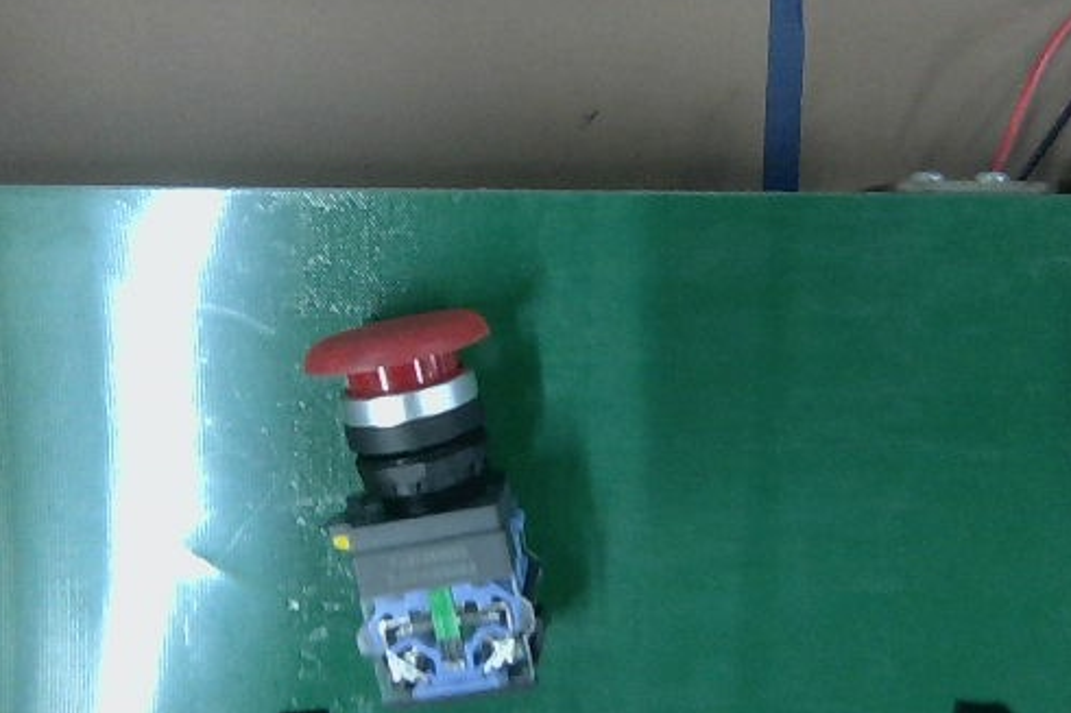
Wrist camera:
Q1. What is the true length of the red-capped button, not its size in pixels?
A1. The estimated length of the red-capped button is 0.038m.

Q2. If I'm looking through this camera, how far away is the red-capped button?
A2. From where the picture was taken, the red-capped button is about 0.212m away.

